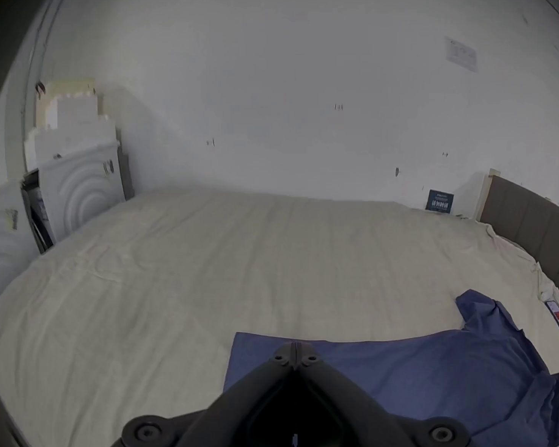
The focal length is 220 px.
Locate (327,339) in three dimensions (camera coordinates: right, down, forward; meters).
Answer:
(0.076, 0.188, 0.310)

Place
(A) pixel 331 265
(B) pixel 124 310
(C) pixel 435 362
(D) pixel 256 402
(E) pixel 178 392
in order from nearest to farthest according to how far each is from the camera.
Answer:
(D) pixel 256 402 < (E) pixel 178 392 < (C) pixel 435 362 < (B) pixel 124 310 < (A) pixel 331 265

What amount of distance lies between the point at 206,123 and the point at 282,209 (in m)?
0.655

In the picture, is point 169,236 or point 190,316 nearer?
point 190,316

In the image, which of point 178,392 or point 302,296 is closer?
point 178,392

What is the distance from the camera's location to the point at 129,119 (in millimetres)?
1069

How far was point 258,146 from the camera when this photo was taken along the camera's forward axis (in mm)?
1057

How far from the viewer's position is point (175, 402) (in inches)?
7.89

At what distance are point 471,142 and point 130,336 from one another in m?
1.581

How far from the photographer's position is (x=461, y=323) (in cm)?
30.7

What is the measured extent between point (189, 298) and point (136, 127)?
126.1 cm

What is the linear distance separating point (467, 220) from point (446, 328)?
36.36 inches

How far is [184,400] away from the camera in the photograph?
206mm

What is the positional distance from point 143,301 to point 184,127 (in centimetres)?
101.2

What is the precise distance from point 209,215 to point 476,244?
1.065 metres

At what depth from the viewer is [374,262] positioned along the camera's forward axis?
513 mm

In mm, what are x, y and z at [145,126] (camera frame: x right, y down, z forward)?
(-820, -613, 1081)

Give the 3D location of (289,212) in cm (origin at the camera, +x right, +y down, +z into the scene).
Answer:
(3.7, -4.1, 82.5)

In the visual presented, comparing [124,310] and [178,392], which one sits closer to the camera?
[178,392]

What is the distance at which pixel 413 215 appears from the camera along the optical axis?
2.854 feet

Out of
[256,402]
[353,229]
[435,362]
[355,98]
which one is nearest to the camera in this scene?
[256,402]

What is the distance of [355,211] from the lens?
34.16 inches

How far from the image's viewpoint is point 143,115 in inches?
41.48
